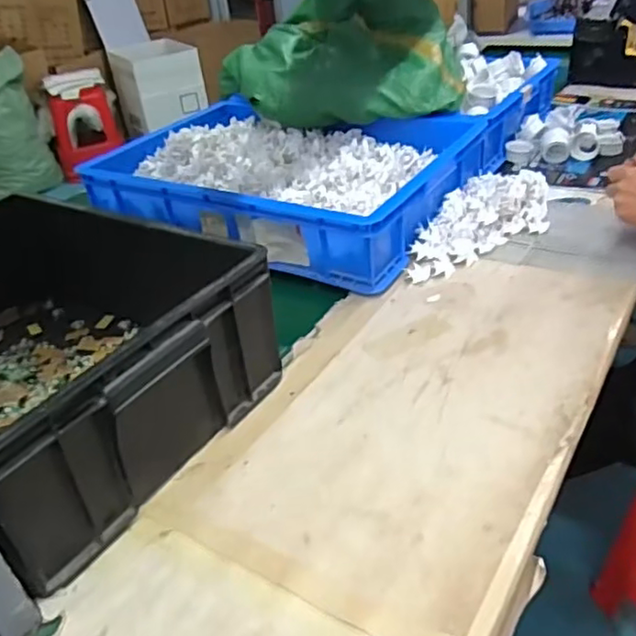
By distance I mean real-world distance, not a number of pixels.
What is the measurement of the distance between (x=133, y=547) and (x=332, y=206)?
1.956ft

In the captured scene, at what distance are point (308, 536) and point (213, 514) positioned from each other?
95mm

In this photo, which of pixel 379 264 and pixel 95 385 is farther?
pixel 379 264

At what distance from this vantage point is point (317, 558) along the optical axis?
544mm

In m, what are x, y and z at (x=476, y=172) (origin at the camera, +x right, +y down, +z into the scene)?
(0.278, -0.254, 1.108)

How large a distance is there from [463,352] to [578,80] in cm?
119.2

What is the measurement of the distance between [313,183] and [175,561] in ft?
2.090

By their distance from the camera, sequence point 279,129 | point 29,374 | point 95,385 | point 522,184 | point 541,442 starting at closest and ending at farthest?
point 95,385, point 541,442, point 29,374, point 522,184, point 279,129

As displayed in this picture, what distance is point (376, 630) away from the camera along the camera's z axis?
0.487 metres

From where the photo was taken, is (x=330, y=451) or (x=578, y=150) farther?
(x=578, y=150)

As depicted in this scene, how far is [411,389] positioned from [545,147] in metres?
0.729

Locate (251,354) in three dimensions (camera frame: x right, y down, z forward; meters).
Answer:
(-0.073, 0.040, 0.696)

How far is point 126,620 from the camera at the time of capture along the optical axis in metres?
0.519

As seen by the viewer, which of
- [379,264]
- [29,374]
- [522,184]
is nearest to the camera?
[29,374]

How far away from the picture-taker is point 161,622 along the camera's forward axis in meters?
0.516

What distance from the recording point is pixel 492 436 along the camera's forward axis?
643 mm

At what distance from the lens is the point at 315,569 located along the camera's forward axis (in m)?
0.536

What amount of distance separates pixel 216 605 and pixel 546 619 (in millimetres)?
902

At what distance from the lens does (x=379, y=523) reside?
57.1 cm

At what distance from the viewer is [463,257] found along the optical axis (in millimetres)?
937

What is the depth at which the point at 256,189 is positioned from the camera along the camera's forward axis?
100.0 cm

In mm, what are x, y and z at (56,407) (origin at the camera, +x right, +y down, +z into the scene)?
(-199, 68, 493)

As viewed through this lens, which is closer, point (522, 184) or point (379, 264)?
point (379, 264)
